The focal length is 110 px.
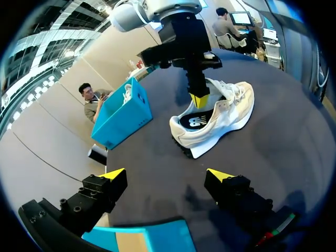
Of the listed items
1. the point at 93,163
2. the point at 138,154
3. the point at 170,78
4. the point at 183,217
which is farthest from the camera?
the point at 93,163

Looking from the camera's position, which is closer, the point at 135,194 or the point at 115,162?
the point at 135,194

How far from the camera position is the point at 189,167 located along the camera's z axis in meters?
0.284

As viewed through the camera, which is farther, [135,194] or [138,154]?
[138,154]

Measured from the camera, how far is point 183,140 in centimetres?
24.7

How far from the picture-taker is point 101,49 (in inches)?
64.36

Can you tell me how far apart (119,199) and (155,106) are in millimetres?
461

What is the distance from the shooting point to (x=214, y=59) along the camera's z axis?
12.8 cm

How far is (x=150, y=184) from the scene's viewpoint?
31.3 centimetres

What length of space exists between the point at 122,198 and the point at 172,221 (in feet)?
0.700

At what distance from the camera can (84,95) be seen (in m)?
1.327

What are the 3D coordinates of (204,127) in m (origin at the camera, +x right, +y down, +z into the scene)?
(0.083, -0.003, 0.240)

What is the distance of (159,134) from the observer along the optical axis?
419 millimetres

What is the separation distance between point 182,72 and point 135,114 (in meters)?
0.403

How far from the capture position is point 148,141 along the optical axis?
426mm

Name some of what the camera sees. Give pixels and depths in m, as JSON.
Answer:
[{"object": "shoe", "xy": [226, 115], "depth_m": 0.228}]

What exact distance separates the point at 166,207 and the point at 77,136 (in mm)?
1967

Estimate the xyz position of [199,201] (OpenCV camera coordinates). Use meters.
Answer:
(0.078, 0.174, 0.214)
